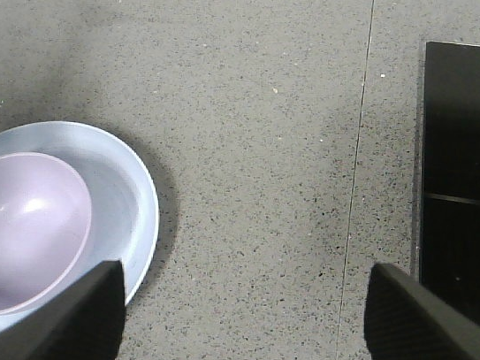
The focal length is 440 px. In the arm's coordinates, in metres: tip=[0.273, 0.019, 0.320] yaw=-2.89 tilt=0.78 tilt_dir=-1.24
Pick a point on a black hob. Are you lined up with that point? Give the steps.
Black hob: at (474, 264)
Spot straight below the gripper: (267, 347)
Error right in the picture: about 0.172 m
Error up in the picture: about 0.066 m
Picture right, in the arm's axes = (cos(yaw), sin(yaw)) = (cos(-2.89), sin(-2.89)) = (-0.969, -0.249)
Picture up, in the arm's axes = (-sin(yaw), cos(yaw)) = (0.249, -0.969)
Move = error right * picture right + error up * picture up = 0.172 * (-0.969, -0.249) + 0.066 * (0.249, -0.969) = (-0.150, -0.107) m
New position = tip + move = (0.273, 0.019) + (-0.150, -0.107) = (0.123, -0.088) m
Distance to move = sqrt((-0.150)^2 + (-0.107)^2) = 0.184 m
Lined up (within 0.02 m)? 0.184 >= 0.02, so no
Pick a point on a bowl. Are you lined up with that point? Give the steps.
Bowl: at (28, 200)
Spot straight below the gripper: (267, 347)
Error right in the picture: about -0.220 m
Error up in the picture: about 0.127 m
Picture right, in the arm's axes = (cos(yaw), sin(yaw)) = (cos(-2.89), sin(-2.89)) = (-0.969, -0.249)
Picture up, in the arm's axes = (-sin(yaw), cos(yaw)) = (0.249, -0.969)
Move = error right * picture right + error up * picture up = -0.220 * (-0.969, -0.249) + 0.127 * (0.249, -0.969) = (0.245, -0.068) m
New position = tip + move = (0.273, 0.019) + (0.245, -0.068) = (0.518, -0.049) m
Distance to move = sqrt(0.245^2 + (-0.068)^2) = 0.254 m
Lined up (within 0.02 m)? 0.254 >= 0.02, so no
